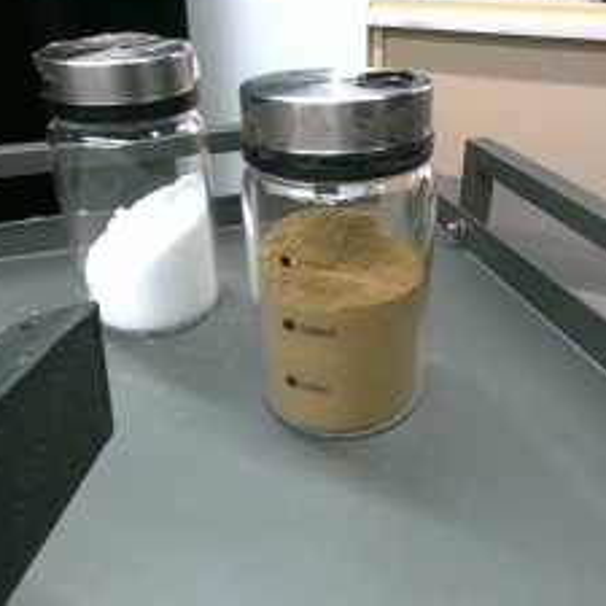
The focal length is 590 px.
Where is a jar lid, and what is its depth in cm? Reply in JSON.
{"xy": [335, 127], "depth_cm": 16.7}
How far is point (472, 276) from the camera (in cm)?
31.1
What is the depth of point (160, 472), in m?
0.194
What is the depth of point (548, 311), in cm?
27.3
